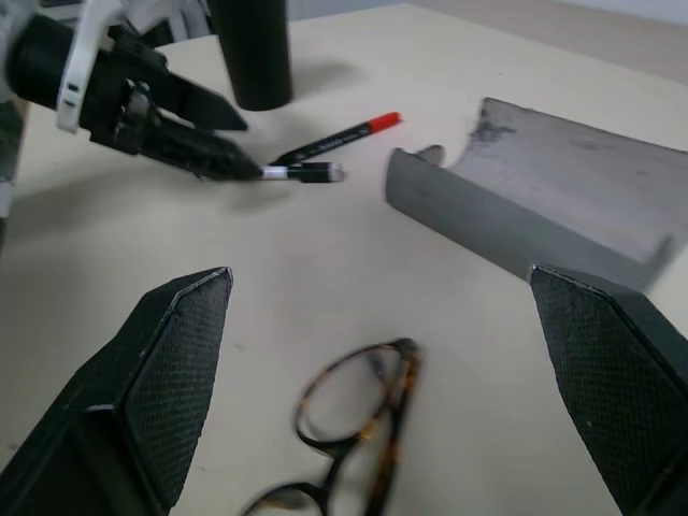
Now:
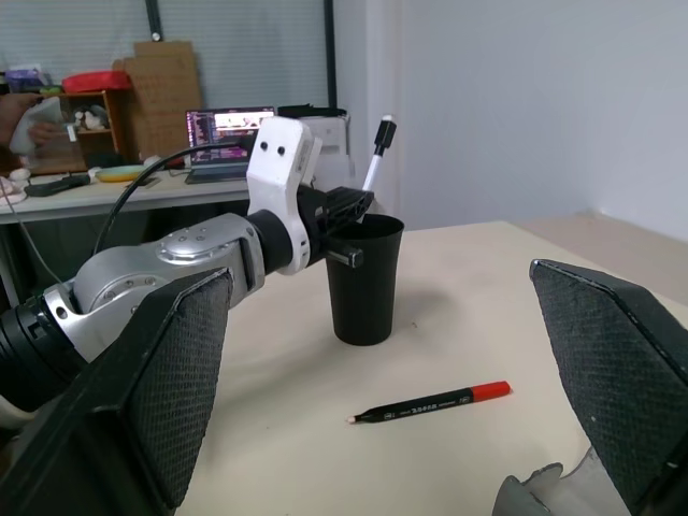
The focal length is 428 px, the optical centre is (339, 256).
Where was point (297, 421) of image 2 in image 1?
hidden
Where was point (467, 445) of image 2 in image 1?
[365, 161]
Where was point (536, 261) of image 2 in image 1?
on the gripper
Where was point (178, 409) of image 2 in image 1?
on the gripper
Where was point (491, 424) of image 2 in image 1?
[387, 145]
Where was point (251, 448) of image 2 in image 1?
[164, 194]
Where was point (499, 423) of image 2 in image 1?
[394, 143]
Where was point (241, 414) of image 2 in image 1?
[150, 173]
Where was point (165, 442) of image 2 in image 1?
on the gripper
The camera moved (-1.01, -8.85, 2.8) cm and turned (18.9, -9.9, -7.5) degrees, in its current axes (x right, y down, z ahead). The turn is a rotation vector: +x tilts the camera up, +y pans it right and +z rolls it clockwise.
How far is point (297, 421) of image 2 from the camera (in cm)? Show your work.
In image 1: hidden, so can't triangulate
Depth by eye ≈ 32.2 cm
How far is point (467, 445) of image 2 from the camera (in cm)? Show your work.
In image 1: (365, 161)
Lens distortion: small
Without the rotation = (365, 161) rotated by (-18.9, 9.9, 7.5) degrees = (443, 312)
Disparity in y = 312 - 445 = -133 px
Pixels from centre = 312 - 256 = 56 px
Depth = (focal length × move down - pixels from centre × move ahead) / disparity = (428 × (-8.85) - 56 × 2.8) / (-133) = (-3787.8 - 156.8) / (-133) = -3944.6 / (-133) = 29.7 cm
